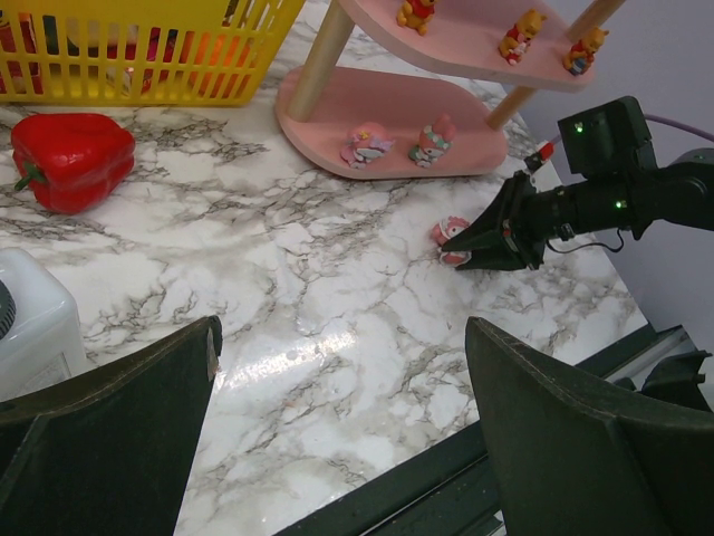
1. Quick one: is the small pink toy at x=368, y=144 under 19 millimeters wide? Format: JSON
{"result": false}
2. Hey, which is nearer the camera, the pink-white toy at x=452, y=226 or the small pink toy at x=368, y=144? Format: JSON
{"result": "small pink toy"}
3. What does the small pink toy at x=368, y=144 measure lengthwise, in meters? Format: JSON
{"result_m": 0.061}
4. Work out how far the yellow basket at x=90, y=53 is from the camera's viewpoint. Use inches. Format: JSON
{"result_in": 15.2}
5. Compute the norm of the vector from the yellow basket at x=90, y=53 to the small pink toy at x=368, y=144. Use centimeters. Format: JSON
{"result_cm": 27.6}
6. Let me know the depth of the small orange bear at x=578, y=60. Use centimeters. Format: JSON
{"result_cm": 52.6}
